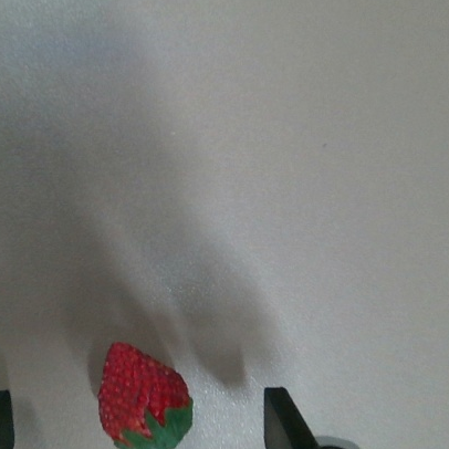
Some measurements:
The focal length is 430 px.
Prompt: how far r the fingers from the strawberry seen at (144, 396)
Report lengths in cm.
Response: 3.1 cm.

